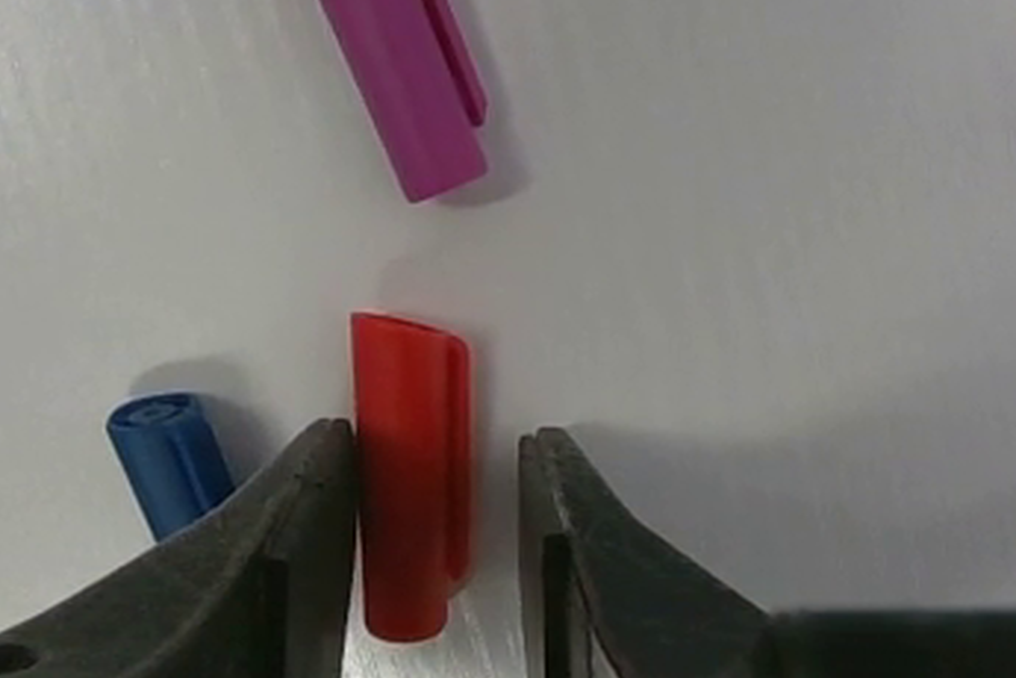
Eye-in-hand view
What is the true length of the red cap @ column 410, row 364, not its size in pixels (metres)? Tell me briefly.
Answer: Roughly 0.042 m.
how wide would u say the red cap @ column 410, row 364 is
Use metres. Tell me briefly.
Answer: Maybe 0.014 m.
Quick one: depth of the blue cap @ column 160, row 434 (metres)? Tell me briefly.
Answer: It's roughly 0.144 m from the lens.
